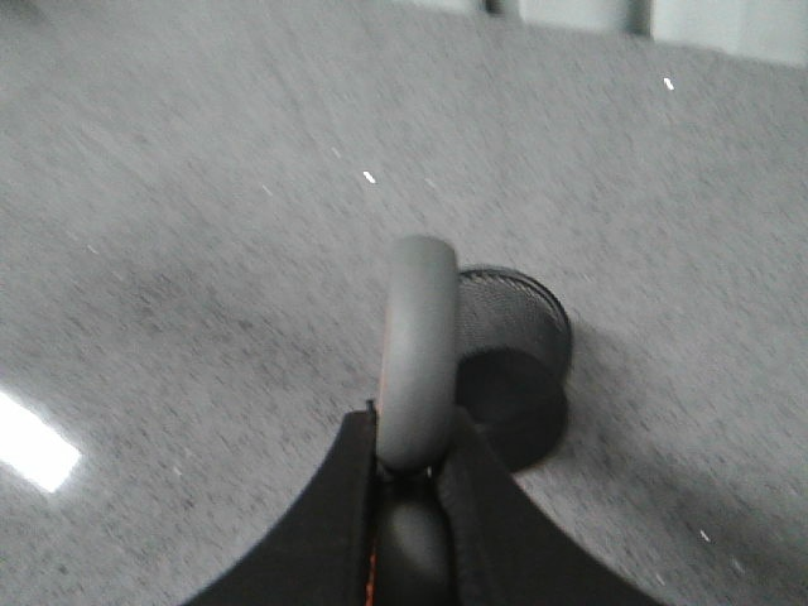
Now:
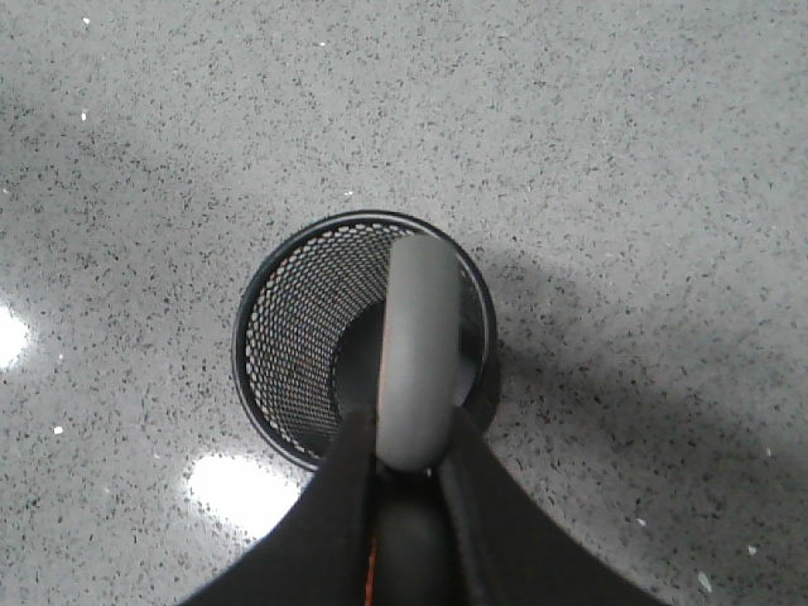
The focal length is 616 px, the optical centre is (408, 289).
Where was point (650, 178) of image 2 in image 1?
[685, 275]
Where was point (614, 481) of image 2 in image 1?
[661, 496]
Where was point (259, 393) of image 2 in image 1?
hidden
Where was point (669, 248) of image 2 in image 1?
[699, 323]
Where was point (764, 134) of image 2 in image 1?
[769, 245]
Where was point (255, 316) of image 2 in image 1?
hidden
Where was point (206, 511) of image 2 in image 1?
hidden
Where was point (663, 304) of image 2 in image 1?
[696, 364]
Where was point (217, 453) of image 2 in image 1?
hidden
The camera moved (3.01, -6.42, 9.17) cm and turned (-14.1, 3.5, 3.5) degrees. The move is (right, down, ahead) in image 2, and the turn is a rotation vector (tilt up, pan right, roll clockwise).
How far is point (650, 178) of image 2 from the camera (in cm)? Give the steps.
Match in image 1: (685, 275)
Lens distortion: small
Corrected for the turn = (685, 275) rotated by (14.1, -3.5, -3.5) degrees = (645, 105)
Shift in y = 105 − 178 = -73 px
Pixels from centre = 105 − 289 = -184 px
Depth = (focal length × move down − pixels from centre × move ahead) / shift = (616 × (-6.42) − (-184) × 9.17) / (-73) = (-3954.72 − (-1687.28)) / (-73) = -2267.44 / (-73) = 31.1 cm
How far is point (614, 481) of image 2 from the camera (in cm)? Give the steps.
Match in image 1: (661, 496)
Lens distortion: small
Corrected for the turn = (661, 496) rotated by (14.1, -3.5, -3.5) degrees = (614, 321)
Shift in y = 321 − 481 = -160 px
Pixels from centre = 321 − 289 = 32 px
Depth = (focal length × move down − pixels from centre × move ahead) / shift = (616 × (-6.42) − 32 × 9.17) / (-160) = (-3954.72 − 293.44) / (-160) = -4248.16 / (-160) = 26.6 cm
